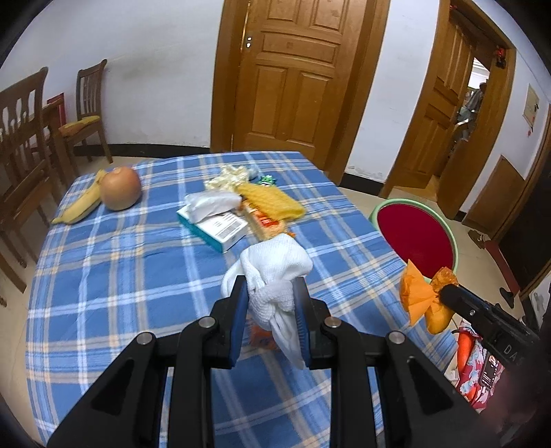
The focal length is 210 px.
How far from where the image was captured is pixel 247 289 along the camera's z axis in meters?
0.11

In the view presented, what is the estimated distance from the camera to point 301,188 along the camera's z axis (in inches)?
15.36

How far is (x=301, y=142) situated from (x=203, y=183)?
1378 millimetres

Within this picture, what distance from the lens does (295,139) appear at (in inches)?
60.66

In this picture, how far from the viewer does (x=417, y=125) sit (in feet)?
3.57

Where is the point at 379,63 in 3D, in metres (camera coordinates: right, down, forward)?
(0.648, -0.999, 0.870)

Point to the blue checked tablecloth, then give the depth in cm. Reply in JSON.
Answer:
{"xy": [121, 276], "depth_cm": 20.0}

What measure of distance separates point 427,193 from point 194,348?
2506mm

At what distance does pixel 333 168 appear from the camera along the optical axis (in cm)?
144.0

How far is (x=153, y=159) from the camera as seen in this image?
1.47 metres

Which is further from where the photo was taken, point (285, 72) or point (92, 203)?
point (285, 72)

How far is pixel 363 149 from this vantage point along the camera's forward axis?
51.28 inches

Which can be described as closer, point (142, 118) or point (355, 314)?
point (355, 314)

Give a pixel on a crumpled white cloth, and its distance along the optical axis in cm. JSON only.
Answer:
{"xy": [276, 265], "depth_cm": 10.9}

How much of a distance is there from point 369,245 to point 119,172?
1.317 feet

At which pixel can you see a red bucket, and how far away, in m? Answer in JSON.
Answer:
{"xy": [413, 234], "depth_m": 0.487}

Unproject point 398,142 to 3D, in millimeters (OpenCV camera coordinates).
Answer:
(883, -605, 1211)

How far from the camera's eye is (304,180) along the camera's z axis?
0.42 metres

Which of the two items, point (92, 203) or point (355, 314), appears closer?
point (355, 314)

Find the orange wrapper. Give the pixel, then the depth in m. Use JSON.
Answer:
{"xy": [417, 296], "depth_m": 0.134}

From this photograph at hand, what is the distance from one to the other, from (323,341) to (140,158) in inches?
75.47
